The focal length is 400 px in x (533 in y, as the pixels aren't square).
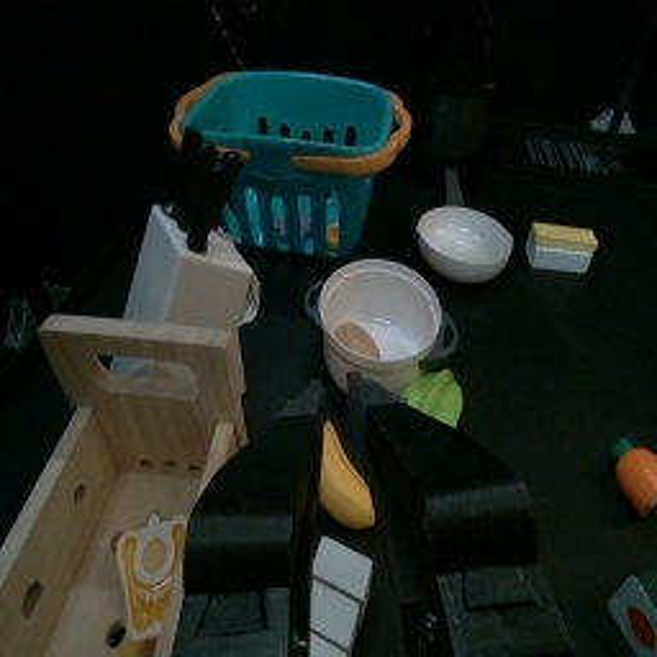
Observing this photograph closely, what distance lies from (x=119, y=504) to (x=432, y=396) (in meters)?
0.26

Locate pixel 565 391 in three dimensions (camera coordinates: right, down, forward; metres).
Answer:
(0.234, 0.044, 0.396)

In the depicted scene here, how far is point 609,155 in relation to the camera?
2.367 ft

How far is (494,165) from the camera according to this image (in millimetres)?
649

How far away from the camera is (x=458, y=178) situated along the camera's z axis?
0.59 metres

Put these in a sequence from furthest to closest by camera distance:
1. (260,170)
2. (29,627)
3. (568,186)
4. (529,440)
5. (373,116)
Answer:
(568,186), (373,116), (260,170), (529,440), (29,627)

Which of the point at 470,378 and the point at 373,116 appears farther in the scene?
the point at 373,116

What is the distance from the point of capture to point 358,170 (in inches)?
15.89

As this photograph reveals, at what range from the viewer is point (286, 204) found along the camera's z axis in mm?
463

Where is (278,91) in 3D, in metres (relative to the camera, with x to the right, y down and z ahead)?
(-0.071, -0.251, 0.557)

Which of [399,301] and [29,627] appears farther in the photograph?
[399,301]

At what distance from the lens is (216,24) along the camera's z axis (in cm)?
74.5

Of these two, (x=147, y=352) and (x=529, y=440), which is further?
(x=529, y=440)

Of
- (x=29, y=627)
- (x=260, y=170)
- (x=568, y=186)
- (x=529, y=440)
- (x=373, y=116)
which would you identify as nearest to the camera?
(x=29, y=627)

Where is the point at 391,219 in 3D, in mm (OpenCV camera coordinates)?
(88, -121, 578)

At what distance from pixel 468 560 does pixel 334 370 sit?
0.30 metres

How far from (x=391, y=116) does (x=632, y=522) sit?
376 millimetres

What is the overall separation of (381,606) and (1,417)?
35.7 centimetres

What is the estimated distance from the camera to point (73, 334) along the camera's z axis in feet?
0.80

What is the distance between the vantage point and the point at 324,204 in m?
0.46

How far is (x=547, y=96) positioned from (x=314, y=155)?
2.030 feet

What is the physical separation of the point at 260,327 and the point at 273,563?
38.3 centimetres

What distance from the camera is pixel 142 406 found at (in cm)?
27.5
